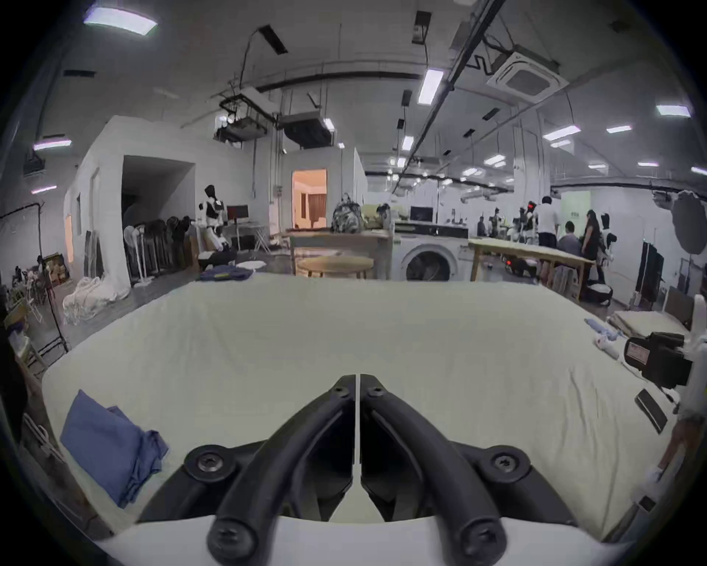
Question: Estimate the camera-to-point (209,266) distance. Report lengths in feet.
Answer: 10.3 ft

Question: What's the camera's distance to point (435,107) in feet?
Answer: 11.6 ft

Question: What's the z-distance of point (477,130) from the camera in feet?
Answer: 21.0 ft

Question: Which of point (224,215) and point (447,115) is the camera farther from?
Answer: Point (447,115)

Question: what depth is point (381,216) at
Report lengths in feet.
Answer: 19.5 ft

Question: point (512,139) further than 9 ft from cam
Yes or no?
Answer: Yes

